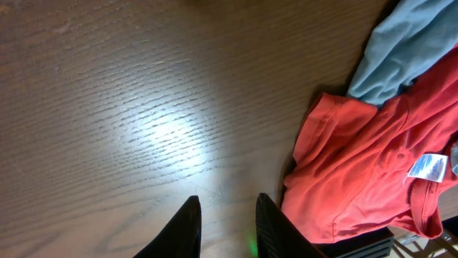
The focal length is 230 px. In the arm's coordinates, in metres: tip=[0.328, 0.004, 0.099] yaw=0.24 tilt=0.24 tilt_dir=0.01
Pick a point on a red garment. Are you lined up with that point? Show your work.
Red garment: pixel (361, 144)
Spot straight below the gripper: (196, 109)
Offset right in the picture: about 0.146 m
Offset up in the picture: about -0.036 m
Picture right, in the arm's axes = (cos(yaw), sin(yaw)) = (cos(0.24), sin(0.24)) = (0.971, 0.238)
Picture up, in the arm's axes = (-sin(yaw), cos(yaw)) = (-0.238, 0.971)
Move = offset right * picture right + offset up * picture up = 0.146 * (0.971, 0.238) + (-0.036) * (-0.238, 0.971) = (0.150, 0.000) m
Goal = tip + move = (0.328, 0.004) + (0.150, 0.000) = (0.478, 0.004) m
Length of the move = sqrt(0.150^2 + 0.000^2) = 0.150 m
Lined up (within 0.02 m)? 0.150 >= 0.02, so no
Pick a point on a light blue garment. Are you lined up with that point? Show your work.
Light blue garment: pixel (413, 36)
Spot straight below the gripper: (196, 109)
Offset right in the picture: about 0.182 m
Offset up in the picture: about 0.053 m
Picture right, in the arm's axes = (cos(yaw), sin(yaw)) = (cos(0.24), sin(0.24)) = (0.971, 0.238)
Picture up, in the arm's axes = (-sin(yaw), cos(yaw)) = (-0.238, 0.971)
Move = offset right * picture right + offset up * picture up = 0.182 * (0.971, 0.238) + 0.053 * (-0.238, 0.971) = (0.164, 0.095) m
Goal = tip + move = (0.328, 0.004) + (0.164, 0.095) = (0.492, 0.099) m
Length of the move = sqrt(0.164^2 + 0.095^2) = 0.190 m
Lined up (within 0.02 m)? 0.190 >= 0.02, so no
